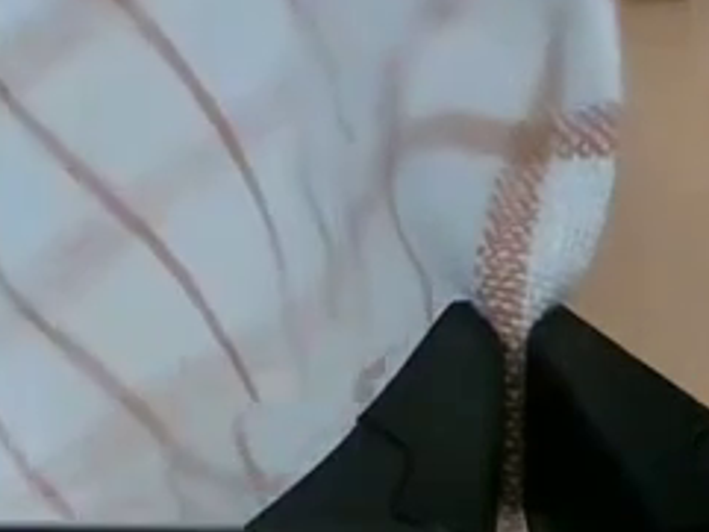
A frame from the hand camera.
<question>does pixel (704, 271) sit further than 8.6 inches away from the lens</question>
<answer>Yes</answer>
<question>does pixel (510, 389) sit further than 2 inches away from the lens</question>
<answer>Yes</answer>
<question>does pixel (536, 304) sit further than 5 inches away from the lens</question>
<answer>No</answer>
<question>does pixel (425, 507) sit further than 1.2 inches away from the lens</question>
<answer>Yes</answer>
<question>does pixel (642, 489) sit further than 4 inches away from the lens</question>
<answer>No</answer>
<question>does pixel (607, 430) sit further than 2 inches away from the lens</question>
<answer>Yes</answer>
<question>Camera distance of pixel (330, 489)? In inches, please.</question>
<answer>2.6 inches</answer>
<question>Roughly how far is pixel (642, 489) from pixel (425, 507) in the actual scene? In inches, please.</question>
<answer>0.6 inches</answer>
